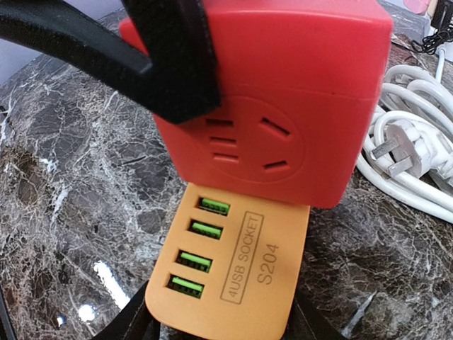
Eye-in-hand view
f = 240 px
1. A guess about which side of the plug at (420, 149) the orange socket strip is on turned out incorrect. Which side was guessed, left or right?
Right
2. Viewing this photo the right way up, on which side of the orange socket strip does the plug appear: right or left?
Right
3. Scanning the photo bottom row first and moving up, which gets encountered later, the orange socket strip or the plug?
The plug
